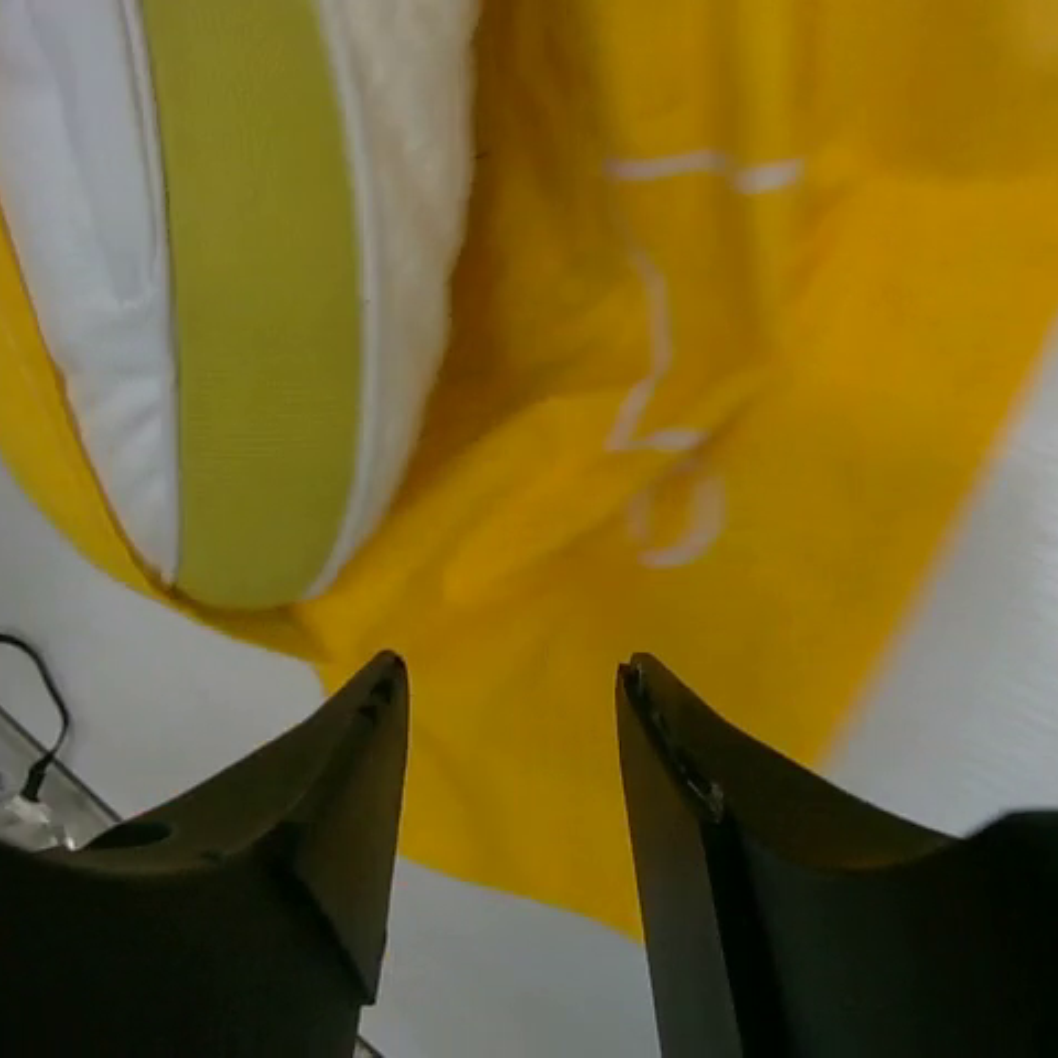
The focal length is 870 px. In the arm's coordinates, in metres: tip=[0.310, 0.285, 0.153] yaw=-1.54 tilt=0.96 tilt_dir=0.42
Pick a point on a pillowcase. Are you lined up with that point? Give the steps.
Pillowcase: pixel (801, 353)
Going straight down, the gripper lands at: (741, 613)
Offset right in the image ≈ 0.023 m
Offset up in the image ≈ 0.081 m
Image right, in the arm's axes = (cos(yaw), sin(yaw)) = (cos(-1.54), sin(-1.54)) = (0.031, -1.000)
Image up, in the arm's axes = (-sin(yaw), cos(yaw)) = (1.000, 0.031)
Move = offset right × image right + offset up × image up = 0.023 × (0.031, -1.000) + 0.081 × (1.000, 0.031) = (0.082, -0.020) m
New position = tip + move = (0.310, 0.285) + (0.082, -0.020) = (0.392, 0.265) m
Length of the move = √(0.082² + (-0.020)²) = 0.084 m
Lined up (within 0.02 m)? 0.084 ≥ 0.02, so no
